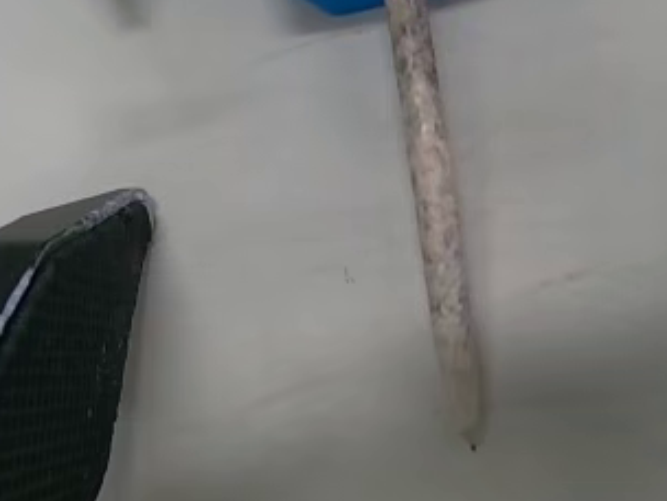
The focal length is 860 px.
Q: Give me the direct distance from pixel (453, 132) to pixel (130, 73). Use cm.
A: 4.1cm
Q: From this vantage point, how far off is pixel (453, 132) (cm)?
A: 10.4cm
Q: For this photo, is pixel (130, 73) or pixel (93, 343) closer to the camera?
A: pixel (93, 343)
Q: How far away does pixel (238, 266) sit from the point where this was shot (cm)?
A: 10.1cm
Q: Distance, pixel (349, 18) to pixel (211, 313) (cm)?
A: 4.1cm
Q: distance camera pixel (211, 313)
Use cm.
A: 10.0cm
